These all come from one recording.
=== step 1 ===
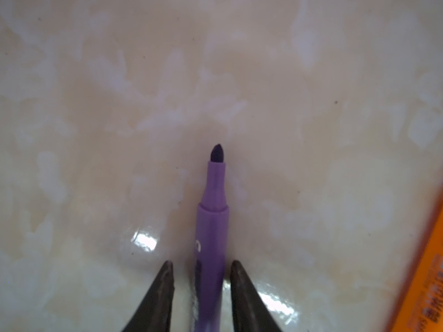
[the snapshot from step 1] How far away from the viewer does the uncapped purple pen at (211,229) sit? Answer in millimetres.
roughly 81 millimetres
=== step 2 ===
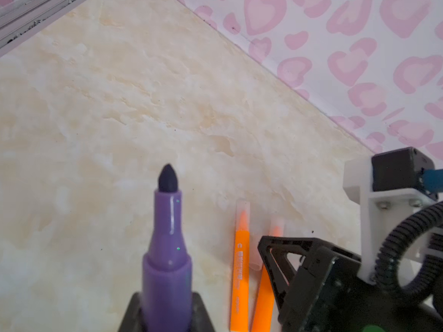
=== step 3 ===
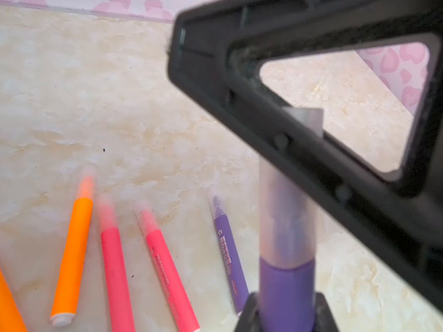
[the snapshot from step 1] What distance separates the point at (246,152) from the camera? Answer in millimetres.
roughly 90 millimetres
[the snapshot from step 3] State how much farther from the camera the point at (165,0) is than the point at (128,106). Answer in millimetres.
roughly 147 millimetres
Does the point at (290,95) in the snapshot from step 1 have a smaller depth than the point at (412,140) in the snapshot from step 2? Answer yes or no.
yes
